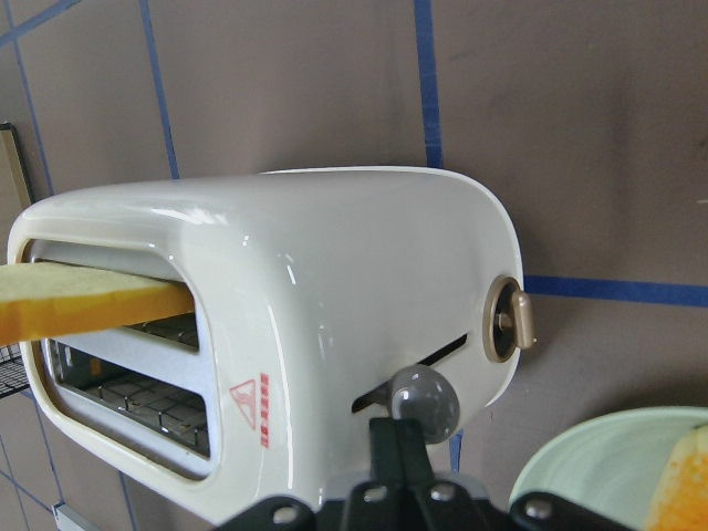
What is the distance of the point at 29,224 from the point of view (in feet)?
0.79

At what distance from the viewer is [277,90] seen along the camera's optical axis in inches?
13.41

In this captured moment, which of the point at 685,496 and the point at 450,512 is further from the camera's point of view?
the point at 685,496

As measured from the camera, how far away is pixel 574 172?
0.24 meters

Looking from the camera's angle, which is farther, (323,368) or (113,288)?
(113,288)

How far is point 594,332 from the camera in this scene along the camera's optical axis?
0.839 ft

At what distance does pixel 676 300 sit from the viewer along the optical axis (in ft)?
0.76

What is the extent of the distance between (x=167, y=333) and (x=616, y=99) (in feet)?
0.71

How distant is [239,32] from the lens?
348mm

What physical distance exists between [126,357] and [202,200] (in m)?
0.09

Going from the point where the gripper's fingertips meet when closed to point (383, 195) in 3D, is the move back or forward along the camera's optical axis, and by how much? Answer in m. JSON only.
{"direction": "forward", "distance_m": 0.039}

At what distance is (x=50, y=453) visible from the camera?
31.66 inches

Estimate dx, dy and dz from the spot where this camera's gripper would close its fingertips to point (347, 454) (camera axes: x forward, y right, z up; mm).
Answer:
(-5, -14, 1)

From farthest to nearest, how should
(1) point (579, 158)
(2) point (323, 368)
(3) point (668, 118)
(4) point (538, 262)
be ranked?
1. (4) point (538, 262)
2. (1) point (579, 158)
3. (3) point (668, 118)
4. (2) point (323, 368)

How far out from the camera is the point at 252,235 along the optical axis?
15.2 cm

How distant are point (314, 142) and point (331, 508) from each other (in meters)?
0.26

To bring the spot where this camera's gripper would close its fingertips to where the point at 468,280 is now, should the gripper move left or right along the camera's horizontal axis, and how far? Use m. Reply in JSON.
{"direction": "right", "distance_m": 0.034}

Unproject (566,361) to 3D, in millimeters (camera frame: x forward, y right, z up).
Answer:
(268, 110, -50)

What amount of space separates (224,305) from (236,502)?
7.2 centimetres

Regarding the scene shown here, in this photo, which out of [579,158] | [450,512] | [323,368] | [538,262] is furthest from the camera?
[538,262]

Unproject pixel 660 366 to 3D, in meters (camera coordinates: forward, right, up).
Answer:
(0.241, 0.143, -0.048)

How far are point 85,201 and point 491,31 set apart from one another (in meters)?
0.20

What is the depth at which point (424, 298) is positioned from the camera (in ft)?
0.60

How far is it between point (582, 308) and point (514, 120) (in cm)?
9.9

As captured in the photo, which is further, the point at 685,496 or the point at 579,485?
the point at 579,485

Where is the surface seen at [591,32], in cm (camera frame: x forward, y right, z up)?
(22.4, 10.3, 10.2)

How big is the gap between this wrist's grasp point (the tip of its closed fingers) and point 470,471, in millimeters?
188
